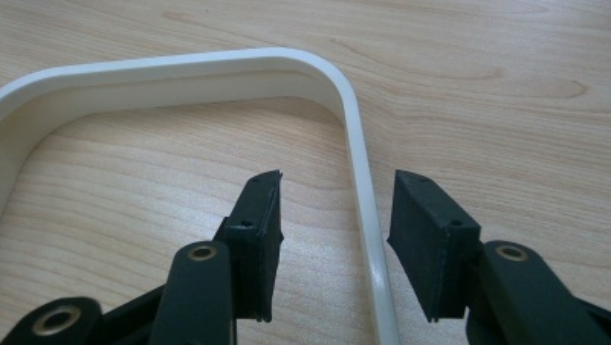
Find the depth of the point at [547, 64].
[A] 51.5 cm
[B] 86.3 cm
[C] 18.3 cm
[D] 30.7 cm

[C]

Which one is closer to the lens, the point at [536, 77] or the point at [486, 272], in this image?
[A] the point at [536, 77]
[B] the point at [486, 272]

[B]

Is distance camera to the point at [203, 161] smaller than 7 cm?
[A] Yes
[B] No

[B]

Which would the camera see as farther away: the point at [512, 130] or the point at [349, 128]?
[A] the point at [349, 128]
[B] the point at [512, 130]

[B]

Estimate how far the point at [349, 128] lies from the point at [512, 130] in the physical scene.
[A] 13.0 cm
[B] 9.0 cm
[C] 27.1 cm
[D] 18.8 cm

[B]

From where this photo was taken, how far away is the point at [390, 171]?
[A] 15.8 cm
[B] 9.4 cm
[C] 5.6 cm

[A]

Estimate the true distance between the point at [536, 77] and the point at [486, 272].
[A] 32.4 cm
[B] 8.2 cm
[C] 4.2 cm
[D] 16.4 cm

[D]

